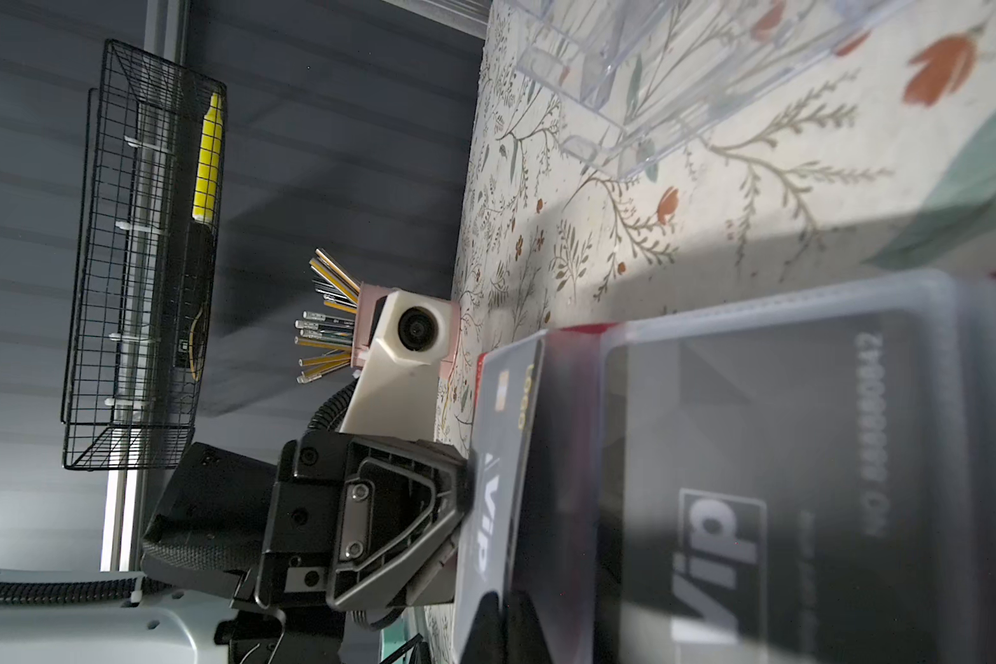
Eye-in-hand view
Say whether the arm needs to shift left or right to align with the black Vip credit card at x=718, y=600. right
